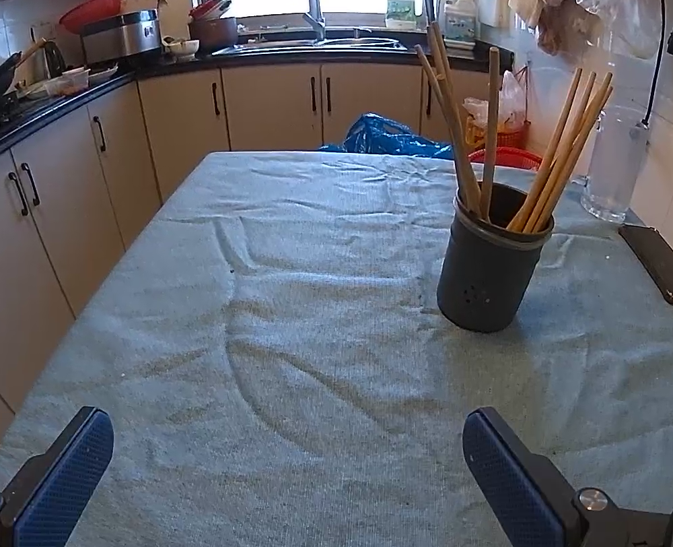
The depth of the point at x=299, y=480 is 0.7 feet.
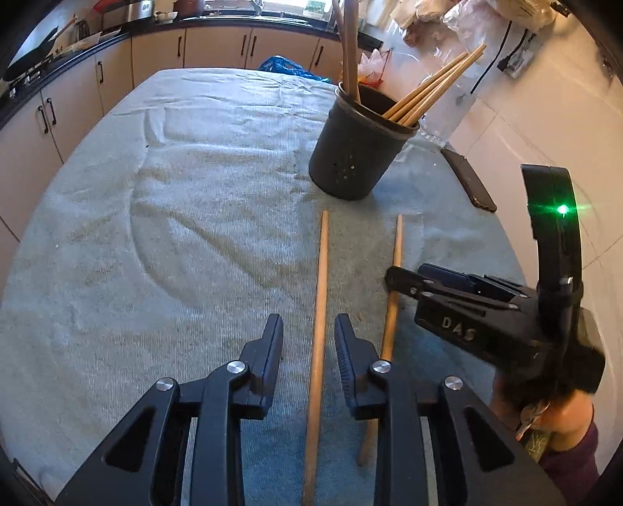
The depth of the point at x=204, y=336 is 0.5 feet.
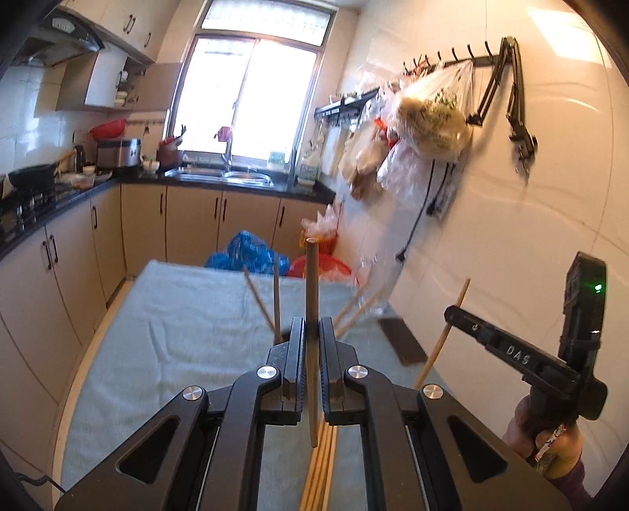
The depth of the point at x=196, y=134 is 5.4 feet.
